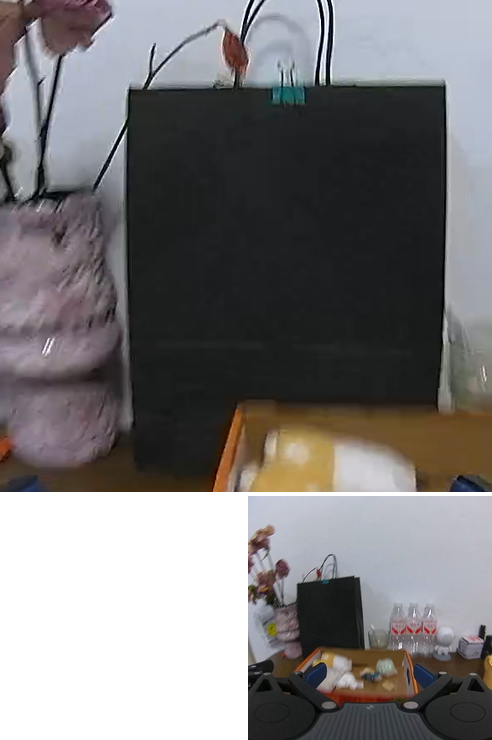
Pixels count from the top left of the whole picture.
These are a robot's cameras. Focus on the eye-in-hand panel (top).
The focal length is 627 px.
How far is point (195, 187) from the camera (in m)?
0.476
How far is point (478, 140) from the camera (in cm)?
53.7
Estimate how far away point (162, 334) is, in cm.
50.2
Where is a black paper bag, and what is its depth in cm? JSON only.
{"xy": [286, 268], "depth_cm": 48.3}
